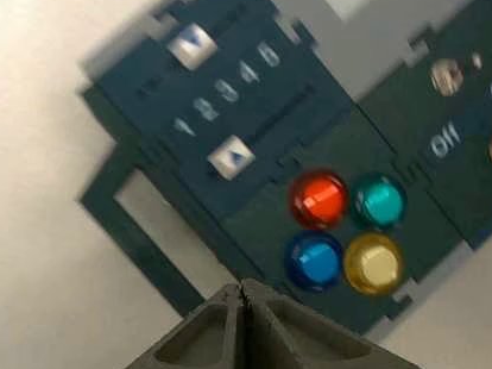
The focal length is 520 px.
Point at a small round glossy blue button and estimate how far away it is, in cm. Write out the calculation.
Position in the image: (310, 261)
Opposite edges: (314, 232), (314, 291)
Span in pixels = 291 - 232 = 59 px
True span ≈ 3.1 cm
Distance = focal length · true span / span in pixels = 520 · 3.1 / 59 = 27.3 cm
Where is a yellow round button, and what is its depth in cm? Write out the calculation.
Position in the image: (373, 261)
Opposite edges: (373, 233), (373, 294)
Span in pixels = 294 - 233 = 61 px
True span ≈ 3.3 cm
Distance = focal length · true span / span in pixels = 520 · 3.3 / 61 = 28.1 cm
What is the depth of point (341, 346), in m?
0.094
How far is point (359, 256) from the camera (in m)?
0.278
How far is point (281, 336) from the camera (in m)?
0.098
